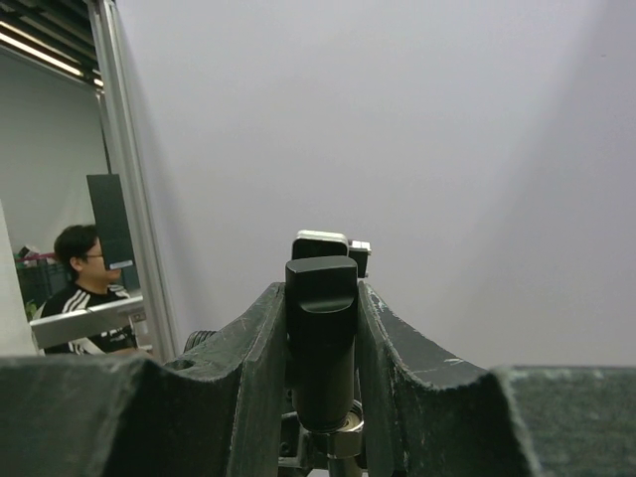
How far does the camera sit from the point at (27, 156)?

267 centimeters.

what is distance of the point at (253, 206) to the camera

66 centimeters.

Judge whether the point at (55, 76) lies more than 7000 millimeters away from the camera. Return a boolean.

False

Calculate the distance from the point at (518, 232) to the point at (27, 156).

319 centimeters.

